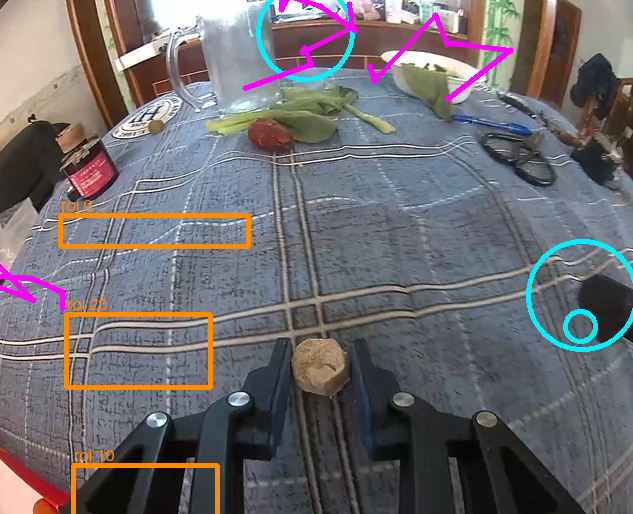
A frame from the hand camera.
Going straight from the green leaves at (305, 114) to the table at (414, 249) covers 17 cm.
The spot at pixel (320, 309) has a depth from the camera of 14 cm.
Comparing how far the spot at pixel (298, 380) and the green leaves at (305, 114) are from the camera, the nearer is the spot at pixel (298, 380).
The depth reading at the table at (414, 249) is 16 cm.
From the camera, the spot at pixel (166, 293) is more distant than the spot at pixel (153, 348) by 2 cm.
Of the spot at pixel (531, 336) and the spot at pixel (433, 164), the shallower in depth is the spot at pixel (531, 336).
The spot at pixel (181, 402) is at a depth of 11 cm.
